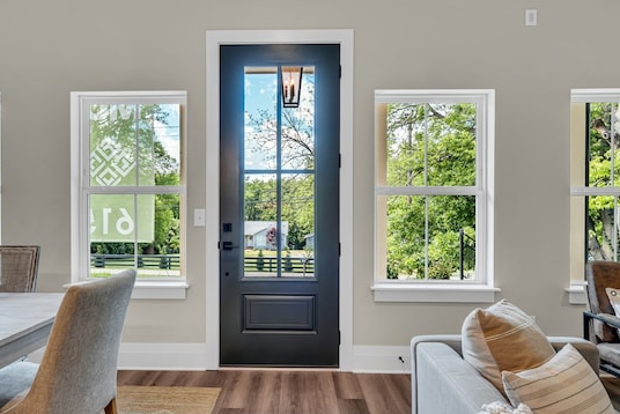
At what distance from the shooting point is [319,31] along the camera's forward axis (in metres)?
2.90

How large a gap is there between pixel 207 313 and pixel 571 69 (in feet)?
10.3

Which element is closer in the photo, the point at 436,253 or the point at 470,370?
the point at 470,370

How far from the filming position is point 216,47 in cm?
289

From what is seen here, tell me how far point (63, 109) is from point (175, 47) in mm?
954

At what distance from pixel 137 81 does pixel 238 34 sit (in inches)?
32.7

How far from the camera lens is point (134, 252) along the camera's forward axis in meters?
3.00

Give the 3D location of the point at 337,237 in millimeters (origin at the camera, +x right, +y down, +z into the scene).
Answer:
(196, 227, 2912)

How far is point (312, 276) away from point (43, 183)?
2.13 m

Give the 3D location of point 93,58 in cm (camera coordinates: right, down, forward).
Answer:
(-161, -110, 289)

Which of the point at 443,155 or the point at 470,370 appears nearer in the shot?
the point at 470,370

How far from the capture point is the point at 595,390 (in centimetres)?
114

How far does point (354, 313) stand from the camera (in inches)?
114

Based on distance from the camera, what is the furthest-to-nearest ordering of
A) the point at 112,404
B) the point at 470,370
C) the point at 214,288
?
1. the point at 214,288
2. the point at 112,404
3. the point at 470,370

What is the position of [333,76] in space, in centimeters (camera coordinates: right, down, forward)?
(17, -95, 293)

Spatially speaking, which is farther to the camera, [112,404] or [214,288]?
[214,288]

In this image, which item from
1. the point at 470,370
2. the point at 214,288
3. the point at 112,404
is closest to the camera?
the point at 470,370

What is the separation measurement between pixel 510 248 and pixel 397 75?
1491 mm

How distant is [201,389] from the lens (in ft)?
8.24

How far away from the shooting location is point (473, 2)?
2.95 meters

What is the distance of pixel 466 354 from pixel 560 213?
2.07 meters

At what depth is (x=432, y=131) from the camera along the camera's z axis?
3.06m

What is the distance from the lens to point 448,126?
10.0 ft
